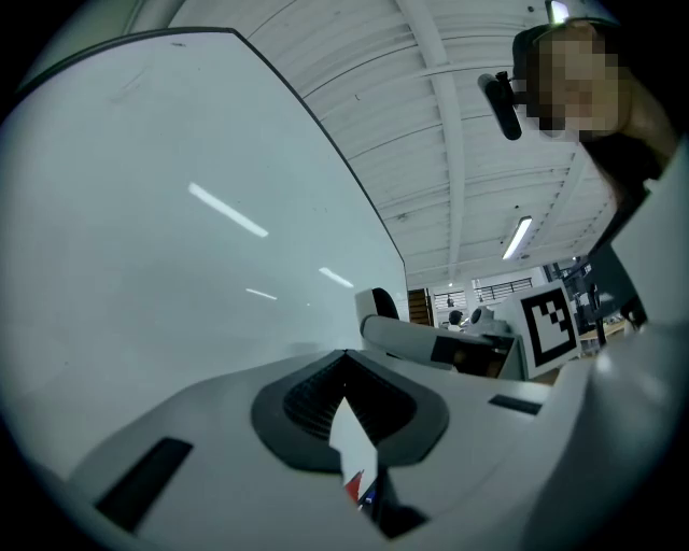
Point (425, 183) is at a depth of 1.49 meters.
The distance from point (380, 336) to point (385, 154) is 1.66 meters.
For point (391, 371) versus point (385, 154), closer to the camera is point (391, 371).
In camera coordinates, point (385, 201) has a depth of 1.78 meters.
Comparing point (380, 336) with point (387, 382), the nearer to the camera is point (387, 382).
In camera coordinates, point (443, 165) has a depth of 1.27 meters.
distance from point (425, 183) to point (387, 382) is roughly 1.94 meters
